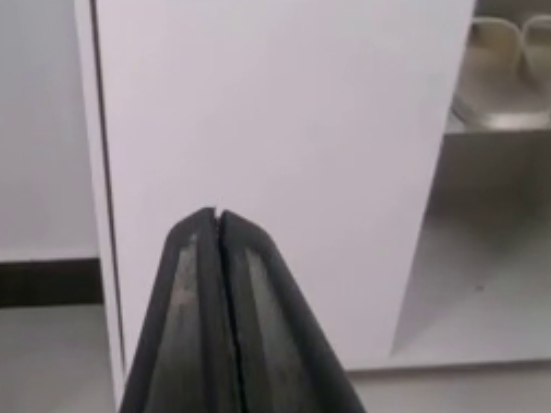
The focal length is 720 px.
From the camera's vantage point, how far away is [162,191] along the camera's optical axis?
508 millimetres

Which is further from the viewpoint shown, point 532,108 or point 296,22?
point 532,108

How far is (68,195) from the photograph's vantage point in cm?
79.2

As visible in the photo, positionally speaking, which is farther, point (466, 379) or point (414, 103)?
point (466, 379)

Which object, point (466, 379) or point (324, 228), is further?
point (466, 379)

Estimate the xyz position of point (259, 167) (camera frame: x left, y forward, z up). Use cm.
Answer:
(1.4, 51.3, 2.7)

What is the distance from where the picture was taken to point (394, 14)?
471 millimetres

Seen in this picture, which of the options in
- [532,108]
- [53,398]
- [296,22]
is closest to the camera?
[296,22]

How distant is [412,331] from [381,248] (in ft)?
0.48

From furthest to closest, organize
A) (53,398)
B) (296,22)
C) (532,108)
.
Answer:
(53,398), (532,108), (296,22)

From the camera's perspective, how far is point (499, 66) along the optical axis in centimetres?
65.3

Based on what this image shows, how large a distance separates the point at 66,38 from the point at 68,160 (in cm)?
13.6

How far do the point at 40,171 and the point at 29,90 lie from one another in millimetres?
95

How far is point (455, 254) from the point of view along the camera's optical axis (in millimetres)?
773

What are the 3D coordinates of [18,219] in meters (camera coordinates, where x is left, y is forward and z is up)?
(0.294, 0.798, -0.014)

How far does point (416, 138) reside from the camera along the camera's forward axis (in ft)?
1.73

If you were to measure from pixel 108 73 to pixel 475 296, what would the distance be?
1.443 feet

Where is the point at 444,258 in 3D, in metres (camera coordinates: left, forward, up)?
(-0.165, 0.766, -0.054)

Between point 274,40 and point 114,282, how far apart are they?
21.7 centimetres

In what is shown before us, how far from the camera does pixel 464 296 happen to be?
2.400 ft

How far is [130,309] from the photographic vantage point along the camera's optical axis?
1.835 feet

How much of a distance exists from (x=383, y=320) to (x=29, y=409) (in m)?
0.39

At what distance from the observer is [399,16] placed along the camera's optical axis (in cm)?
47.2
